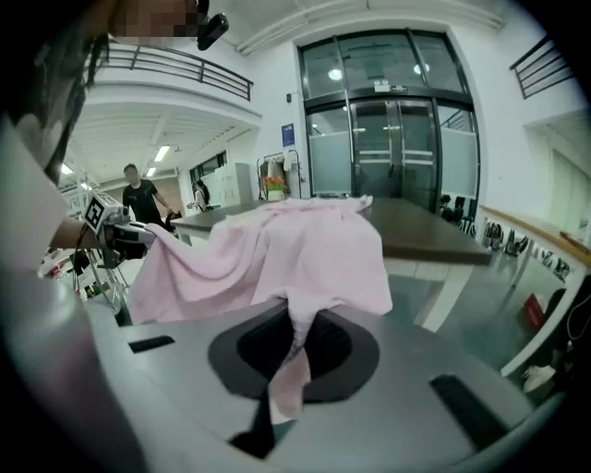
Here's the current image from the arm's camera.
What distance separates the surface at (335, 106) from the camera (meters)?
2.227 m.
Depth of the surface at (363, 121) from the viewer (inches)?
82.8 in.
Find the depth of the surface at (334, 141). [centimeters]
253.4 cm.
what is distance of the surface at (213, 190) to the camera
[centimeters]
492.3 cm.
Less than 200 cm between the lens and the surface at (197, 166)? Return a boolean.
False
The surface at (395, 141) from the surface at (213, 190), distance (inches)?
232.6 in.
